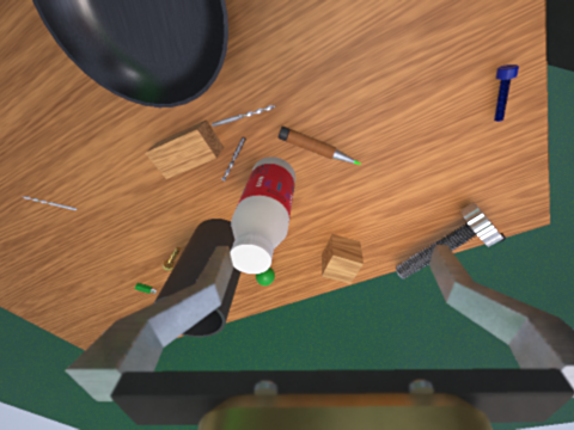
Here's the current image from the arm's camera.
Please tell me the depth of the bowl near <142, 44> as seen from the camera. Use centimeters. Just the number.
24.2

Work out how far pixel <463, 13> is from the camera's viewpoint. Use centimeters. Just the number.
20.0

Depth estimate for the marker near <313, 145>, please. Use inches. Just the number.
10.5

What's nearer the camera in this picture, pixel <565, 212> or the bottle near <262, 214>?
bottle near <262, 214>

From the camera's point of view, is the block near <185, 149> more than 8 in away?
Yep

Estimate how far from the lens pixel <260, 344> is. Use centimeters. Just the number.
227.0

